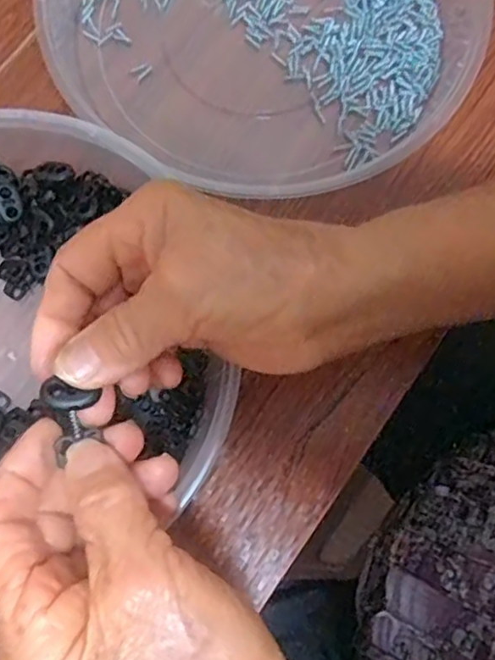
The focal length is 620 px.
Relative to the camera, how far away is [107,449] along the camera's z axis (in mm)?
216

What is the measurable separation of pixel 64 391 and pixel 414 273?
5.18 inches

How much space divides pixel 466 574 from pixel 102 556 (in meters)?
0.204

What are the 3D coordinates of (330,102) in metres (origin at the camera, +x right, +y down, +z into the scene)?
(0.044, -0.126, 0.350)

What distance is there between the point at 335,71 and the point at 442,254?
173 millimetres

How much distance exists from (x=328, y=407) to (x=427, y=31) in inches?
8.76

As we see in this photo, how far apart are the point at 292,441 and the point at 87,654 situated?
0.523 ft

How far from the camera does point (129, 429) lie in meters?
0.233

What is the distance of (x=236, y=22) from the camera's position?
0.362 m

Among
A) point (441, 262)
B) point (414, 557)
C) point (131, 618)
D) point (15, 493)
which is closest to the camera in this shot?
point (131, 618)

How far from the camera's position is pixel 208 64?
35.3 cm

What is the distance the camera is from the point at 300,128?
347 mm

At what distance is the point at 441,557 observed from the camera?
0.330 metres

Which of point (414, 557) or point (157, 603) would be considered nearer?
point (157, 603)

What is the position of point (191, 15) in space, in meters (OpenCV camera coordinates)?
(-0.034, -0.183, 0.361)

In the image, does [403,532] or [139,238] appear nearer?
[139,238]

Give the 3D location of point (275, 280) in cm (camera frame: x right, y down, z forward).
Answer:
(0.8, -1.6, 20.1)

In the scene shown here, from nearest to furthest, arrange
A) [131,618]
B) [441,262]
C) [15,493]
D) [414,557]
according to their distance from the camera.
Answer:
[131,618], [15,493], [441,262], [414,557]

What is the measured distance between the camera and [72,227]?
0.313 metres

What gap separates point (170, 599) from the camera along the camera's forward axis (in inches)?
7.04

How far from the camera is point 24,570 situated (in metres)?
0.180

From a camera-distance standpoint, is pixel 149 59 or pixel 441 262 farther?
pixel 149 59

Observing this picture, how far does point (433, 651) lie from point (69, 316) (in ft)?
0.781
